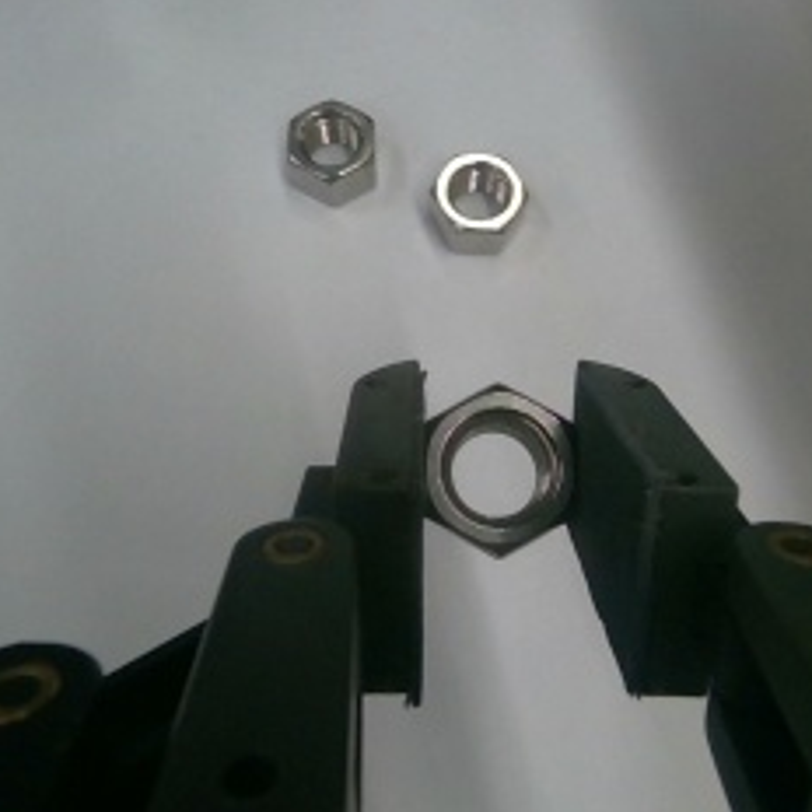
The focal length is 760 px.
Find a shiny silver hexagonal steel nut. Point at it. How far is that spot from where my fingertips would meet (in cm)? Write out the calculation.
Where the fingertips would meet: at (489, 439), depth ≈ 11.2 cm
Shiny silver hexagonal steel nut: at (330, 134), depth ≈ 18.6 cm
Forward = object depth - fingertip depth = 18.6 - 11.2 = 7.4 cm
Right of the fingertips ≈ -3.3 cm
Down from the fingertips ≈ -7.0 cm
Distance = sqrt(forward^2 + right^2 + down^2) = sqrt(7.4^2 + (-3.3)^2 + (-7.0)^2) = 10.7 cm
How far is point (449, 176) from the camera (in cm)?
17.6
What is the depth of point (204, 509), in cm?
16.5
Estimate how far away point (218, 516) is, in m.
0.165
